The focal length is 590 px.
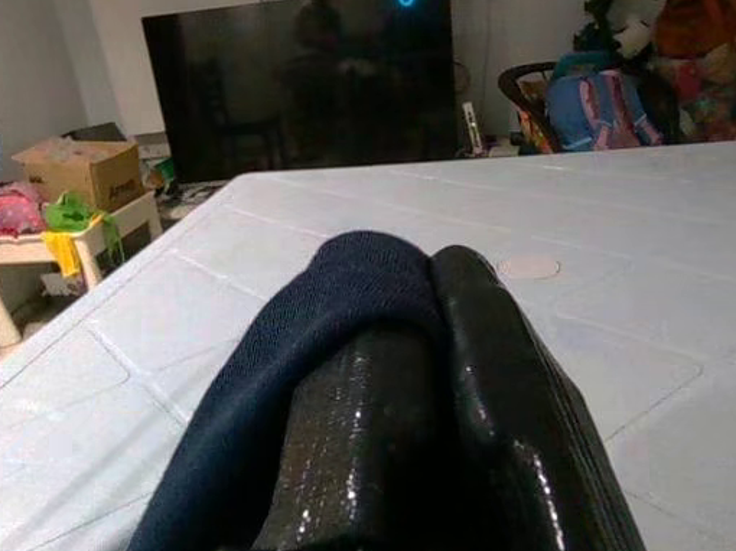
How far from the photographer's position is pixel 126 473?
267 millimetres

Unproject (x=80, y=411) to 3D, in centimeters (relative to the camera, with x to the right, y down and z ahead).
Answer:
(-15.3, 7.2, 31.7)

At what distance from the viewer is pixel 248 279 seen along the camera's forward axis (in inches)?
17.87

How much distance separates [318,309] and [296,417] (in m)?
0.013

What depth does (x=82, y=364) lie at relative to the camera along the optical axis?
36.3 centimetres

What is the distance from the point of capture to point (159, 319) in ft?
1.335

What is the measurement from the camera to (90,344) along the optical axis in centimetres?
38.6

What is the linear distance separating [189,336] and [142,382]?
0.051 meters

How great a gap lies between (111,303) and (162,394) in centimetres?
15.4

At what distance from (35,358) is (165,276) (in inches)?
4.87

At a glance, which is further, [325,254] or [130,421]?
[130,421]

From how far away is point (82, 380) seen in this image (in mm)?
347

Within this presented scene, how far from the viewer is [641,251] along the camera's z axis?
0.418 m

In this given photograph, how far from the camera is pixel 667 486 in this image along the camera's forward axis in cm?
22.7

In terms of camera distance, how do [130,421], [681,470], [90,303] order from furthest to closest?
[90,303]
[130,421]
[681,470]

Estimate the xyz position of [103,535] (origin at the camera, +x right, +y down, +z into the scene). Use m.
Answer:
(-0.103, 0.101, 0.235)

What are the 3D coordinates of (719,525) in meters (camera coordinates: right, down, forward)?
(0.123, 0.087, 0.209)

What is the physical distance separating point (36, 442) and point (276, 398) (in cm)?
28.6

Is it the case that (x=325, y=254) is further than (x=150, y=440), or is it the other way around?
(x=150, y=440)

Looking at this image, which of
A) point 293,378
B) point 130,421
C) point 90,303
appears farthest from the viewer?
point 90,303

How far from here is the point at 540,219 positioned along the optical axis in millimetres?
501

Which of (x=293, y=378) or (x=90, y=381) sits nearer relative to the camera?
(x=293, y=378)

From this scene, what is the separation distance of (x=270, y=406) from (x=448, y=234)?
442 mm
